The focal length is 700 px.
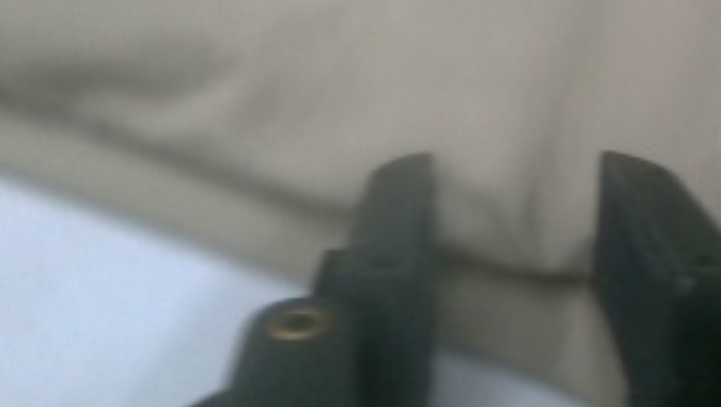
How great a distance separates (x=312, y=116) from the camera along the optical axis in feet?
0.349

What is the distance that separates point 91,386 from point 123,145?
1.29 inches

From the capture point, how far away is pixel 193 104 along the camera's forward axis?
106 mm

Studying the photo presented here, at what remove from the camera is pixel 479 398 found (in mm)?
93

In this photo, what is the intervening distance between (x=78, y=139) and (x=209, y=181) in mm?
20

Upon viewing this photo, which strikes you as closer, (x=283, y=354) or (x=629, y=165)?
(x=283, y=354)

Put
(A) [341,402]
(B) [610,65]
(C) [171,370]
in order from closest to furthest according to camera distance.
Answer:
(A) [341,402], (C) [171,370], (B) [610,65]

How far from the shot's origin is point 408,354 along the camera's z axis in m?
0.075

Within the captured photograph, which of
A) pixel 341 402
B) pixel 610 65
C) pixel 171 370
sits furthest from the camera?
pixel 610 65

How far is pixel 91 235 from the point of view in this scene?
9.9cm

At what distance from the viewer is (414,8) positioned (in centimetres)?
12.4

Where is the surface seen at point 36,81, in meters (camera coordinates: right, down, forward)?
(-0.047, -0.018, 0.107)

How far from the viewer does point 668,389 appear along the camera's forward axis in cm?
7.2

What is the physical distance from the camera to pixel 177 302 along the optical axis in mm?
97

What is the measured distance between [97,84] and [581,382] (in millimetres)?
82

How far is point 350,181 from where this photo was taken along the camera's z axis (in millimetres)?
101

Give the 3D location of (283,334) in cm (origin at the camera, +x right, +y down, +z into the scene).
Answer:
(-0.7, 1.2, 6.8)

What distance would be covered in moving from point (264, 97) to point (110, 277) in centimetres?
3.3

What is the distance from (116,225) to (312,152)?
28 millimetres

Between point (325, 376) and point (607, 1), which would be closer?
point (325, 376)

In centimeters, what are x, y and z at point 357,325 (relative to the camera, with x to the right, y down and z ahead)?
(0.0, 1.3, 7.5)

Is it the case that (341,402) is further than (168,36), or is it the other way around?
(168,36)

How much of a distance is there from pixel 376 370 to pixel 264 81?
5.2 cm
